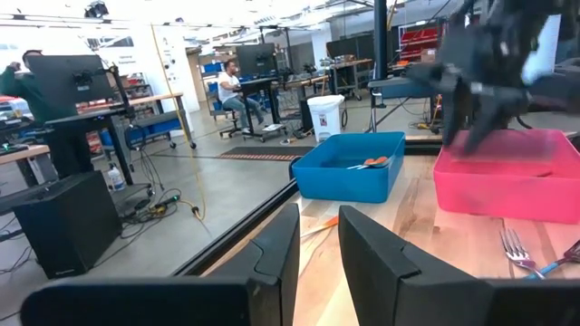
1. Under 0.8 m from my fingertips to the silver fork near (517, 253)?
Yes
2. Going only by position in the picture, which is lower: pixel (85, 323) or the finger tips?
Pixel (85, 323)
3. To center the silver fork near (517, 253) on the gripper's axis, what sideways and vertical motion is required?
0.258 m to the right; 0.162 m down
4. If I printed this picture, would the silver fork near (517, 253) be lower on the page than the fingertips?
Yes
